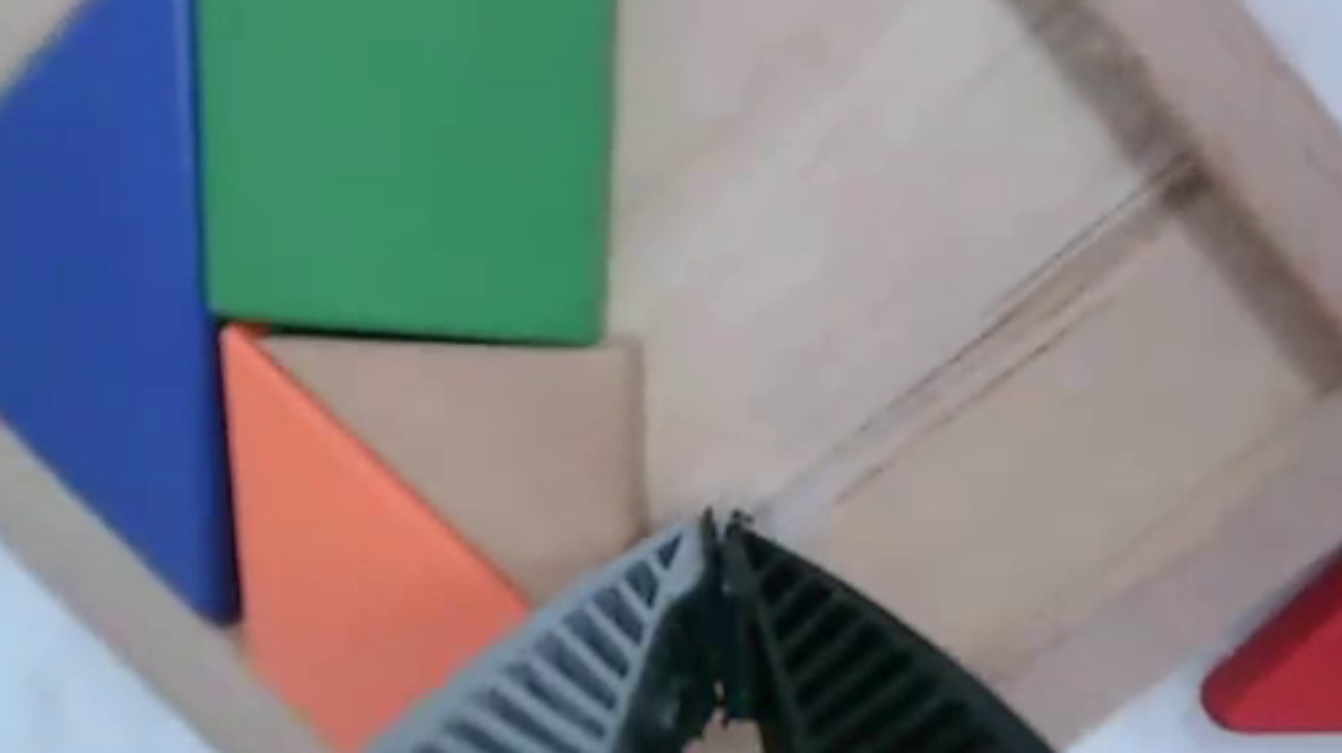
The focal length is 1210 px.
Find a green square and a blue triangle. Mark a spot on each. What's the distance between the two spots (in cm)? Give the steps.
Green square: pixel (407, 87), depth ≈ 10.8 cm
Blue triangle: pixel (68, 315), depth ≈ 11.4 cm
Offset in the image plane ≈ 3.9 cm
Depth offset = 11.4 - 10.8 = 0.6 cm
Total distance = √(offset in the image plane² + depth offset²) = √(3.9² + 0.6²) = 3.9 cm
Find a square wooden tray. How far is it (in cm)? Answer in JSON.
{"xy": [1012, 278], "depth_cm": 11.5}
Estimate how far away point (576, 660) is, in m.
0.103
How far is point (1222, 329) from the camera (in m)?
0.115
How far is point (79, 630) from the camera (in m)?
0.128
